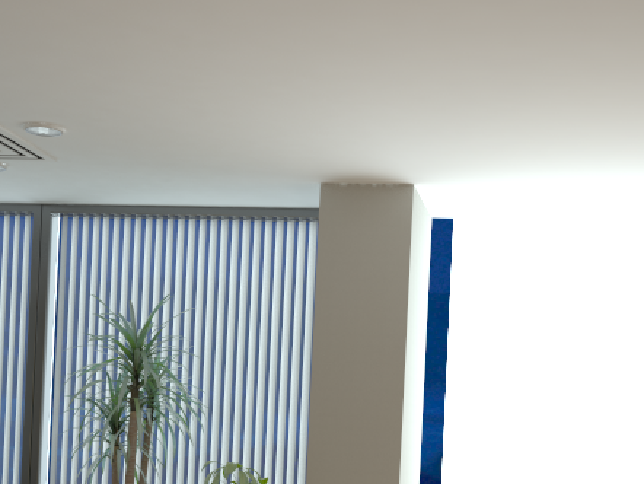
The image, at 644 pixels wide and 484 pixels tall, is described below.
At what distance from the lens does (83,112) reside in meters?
7.04

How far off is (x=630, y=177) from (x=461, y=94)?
75.2 inches

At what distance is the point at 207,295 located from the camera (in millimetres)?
9448

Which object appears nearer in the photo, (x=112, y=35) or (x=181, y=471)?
(x=112, y=35)

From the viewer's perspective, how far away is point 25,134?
24.9ft

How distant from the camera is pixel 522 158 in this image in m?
7.45

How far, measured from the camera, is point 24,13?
5535mm

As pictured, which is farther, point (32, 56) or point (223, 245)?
point (223, 245)

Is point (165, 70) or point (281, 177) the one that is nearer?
point (165, 70)

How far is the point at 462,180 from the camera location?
8.09 metres

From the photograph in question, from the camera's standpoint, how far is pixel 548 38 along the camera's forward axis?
5427mm

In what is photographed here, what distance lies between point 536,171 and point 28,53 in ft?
10.2

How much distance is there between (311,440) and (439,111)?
2531 millimetres

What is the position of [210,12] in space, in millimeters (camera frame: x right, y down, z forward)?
(-440, -895, 5373)

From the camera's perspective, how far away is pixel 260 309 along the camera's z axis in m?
9.38

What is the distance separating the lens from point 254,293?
936cm

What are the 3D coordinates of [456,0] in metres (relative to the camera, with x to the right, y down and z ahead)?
(0.51, -0.90, 5.07)

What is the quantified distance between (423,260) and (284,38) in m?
3.52

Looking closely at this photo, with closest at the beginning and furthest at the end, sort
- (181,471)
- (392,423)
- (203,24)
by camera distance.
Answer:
(203,24) < (392,423) < (181,471)

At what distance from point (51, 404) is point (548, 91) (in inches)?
195

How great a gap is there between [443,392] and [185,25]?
30.1 m

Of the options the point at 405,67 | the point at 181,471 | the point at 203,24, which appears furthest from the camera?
the point at 181,471

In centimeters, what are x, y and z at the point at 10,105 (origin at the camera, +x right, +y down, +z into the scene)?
(-161, -69, 698)
